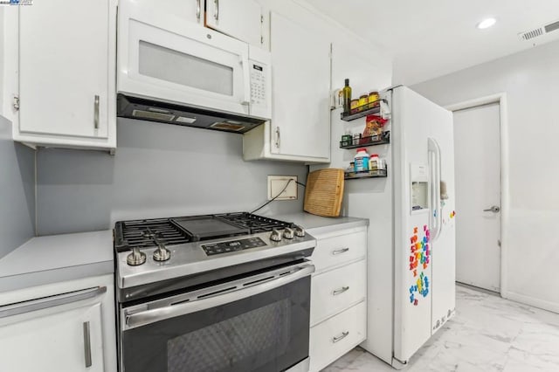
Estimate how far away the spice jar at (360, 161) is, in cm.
162.0
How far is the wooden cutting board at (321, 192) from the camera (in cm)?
179.9
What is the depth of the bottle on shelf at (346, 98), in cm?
175.9
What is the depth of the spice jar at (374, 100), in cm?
156.1
